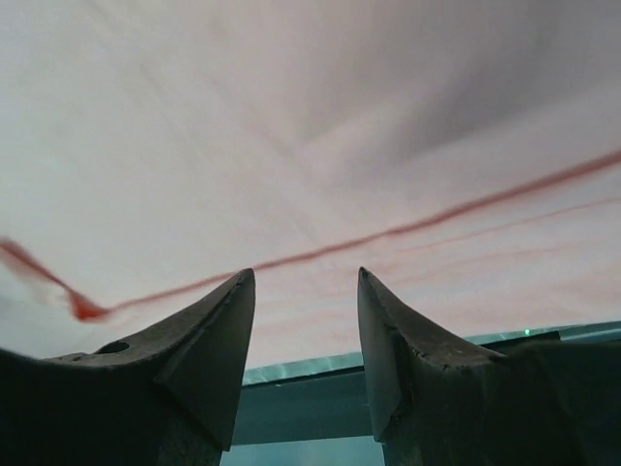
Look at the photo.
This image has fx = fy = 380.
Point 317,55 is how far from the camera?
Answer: 150mm
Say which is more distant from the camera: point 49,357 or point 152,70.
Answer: Point 49,357
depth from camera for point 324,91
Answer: 160mm
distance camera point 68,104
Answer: 184mm
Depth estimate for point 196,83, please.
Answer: 167mm
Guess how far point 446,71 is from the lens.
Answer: 146mm
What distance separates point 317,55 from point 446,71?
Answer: 51mm
